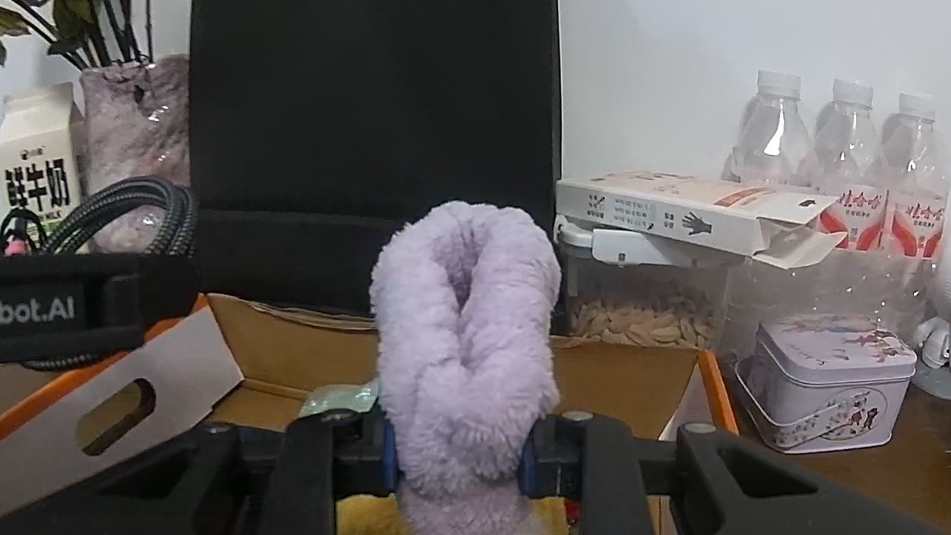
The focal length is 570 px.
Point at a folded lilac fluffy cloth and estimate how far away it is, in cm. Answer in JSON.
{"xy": [467, 354], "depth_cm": 11.4}
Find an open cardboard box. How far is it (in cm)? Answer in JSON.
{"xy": [623, 370], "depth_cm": 30.2}
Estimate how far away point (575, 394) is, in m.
0.314
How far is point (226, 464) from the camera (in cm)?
7.8
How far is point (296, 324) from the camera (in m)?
0.356
